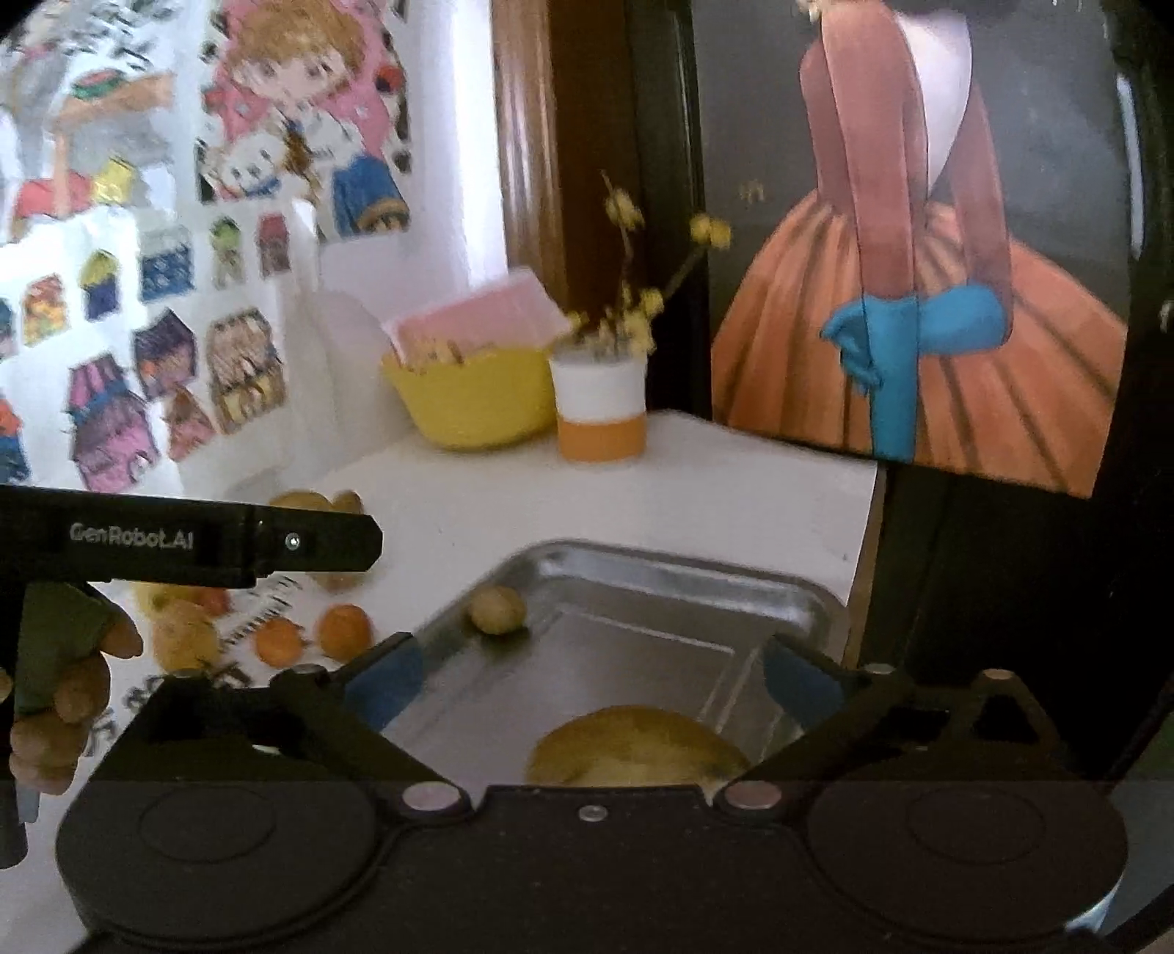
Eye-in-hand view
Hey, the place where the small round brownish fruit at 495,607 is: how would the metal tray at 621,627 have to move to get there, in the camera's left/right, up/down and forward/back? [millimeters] Left 67 millimetres / up 12 millimetres / back 6 millimetres.
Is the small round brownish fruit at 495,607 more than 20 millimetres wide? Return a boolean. True
